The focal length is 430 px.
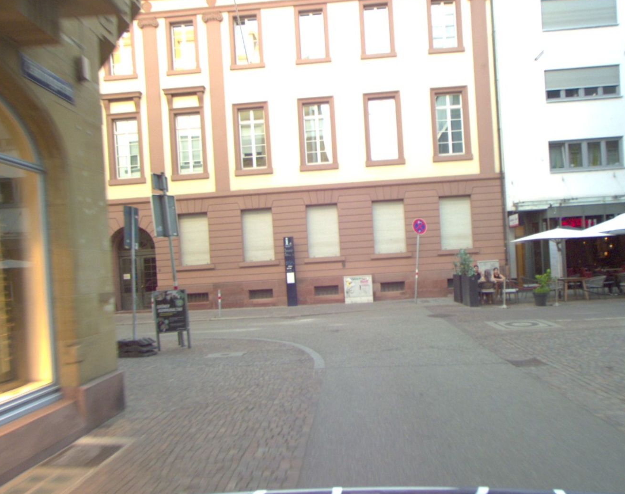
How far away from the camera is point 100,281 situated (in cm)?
478

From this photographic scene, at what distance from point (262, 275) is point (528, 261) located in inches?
450

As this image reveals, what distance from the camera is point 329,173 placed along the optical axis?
1784 centimetres

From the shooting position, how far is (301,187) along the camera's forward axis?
1798 cm

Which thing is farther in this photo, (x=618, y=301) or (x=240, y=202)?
(x=240, y=202)

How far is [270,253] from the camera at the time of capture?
716 inches

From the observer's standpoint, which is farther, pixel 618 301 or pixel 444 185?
pixel 444 185

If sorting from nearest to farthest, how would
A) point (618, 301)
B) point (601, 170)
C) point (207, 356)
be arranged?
point (207, 356), point (618, 301), point (601, 170)

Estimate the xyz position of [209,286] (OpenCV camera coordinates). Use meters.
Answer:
(-4.26, 1.69, 18.17)

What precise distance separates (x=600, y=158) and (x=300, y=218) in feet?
41.2

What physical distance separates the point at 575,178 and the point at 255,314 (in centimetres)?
1377

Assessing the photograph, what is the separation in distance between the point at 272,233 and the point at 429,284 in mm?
6767

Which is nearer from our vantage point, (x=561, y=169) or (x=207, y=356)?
(x=207, y=356)

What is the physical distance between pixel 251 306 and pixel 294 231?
3.55 metres

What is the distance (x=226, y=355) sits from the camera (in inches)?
348

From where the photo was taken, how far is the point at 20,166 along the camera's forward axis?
4.11 m

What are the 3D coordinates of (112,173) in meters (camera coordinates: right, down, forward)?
(-8.36, -3.04, 18.92)

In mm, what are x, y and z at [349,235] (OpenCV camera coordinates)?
(1552, -421, 17449)

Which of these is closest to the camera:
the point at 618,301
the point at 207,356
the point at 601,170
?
the point at 207,356

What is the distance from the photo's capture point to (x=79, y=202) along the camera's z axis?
14.9 feet

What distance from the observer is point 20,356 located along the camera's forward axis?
4.27m

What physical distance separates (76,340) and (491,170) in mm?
16398

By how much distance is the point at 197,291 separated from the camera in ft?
59.7
